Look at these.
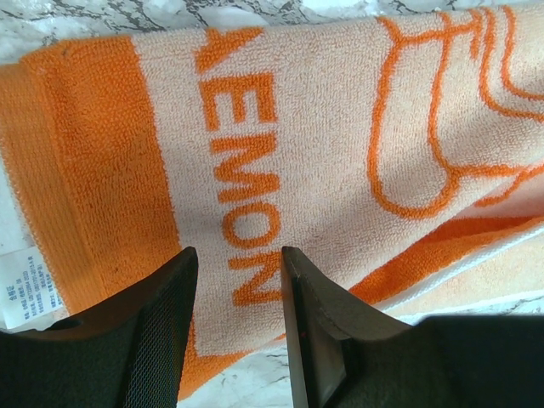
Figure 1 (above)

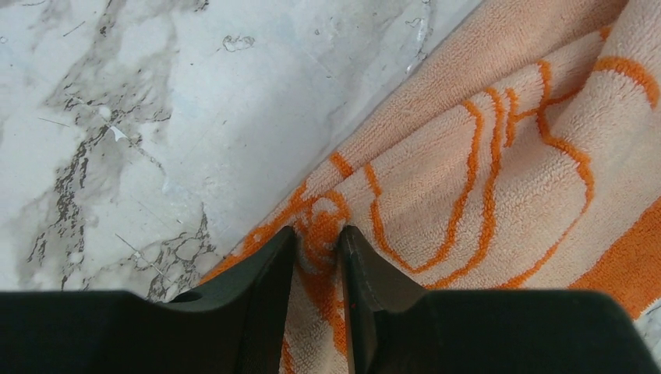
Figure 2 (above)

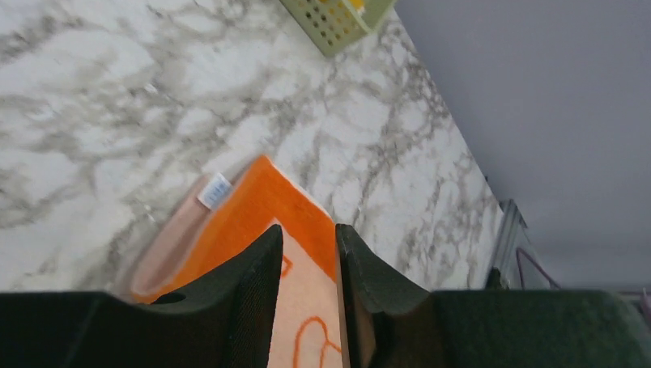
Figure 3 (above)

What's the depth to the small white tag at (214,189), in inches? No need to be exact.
13
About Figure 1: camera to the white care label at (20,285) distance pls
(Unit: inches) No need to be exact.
5
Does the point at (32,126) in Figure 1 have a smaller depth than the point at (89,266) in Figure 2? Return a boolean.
True
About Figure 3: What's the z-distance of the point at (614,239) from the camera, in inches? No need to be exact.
30
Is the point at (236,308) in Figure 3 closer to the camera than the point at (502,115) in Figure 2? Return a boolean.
True
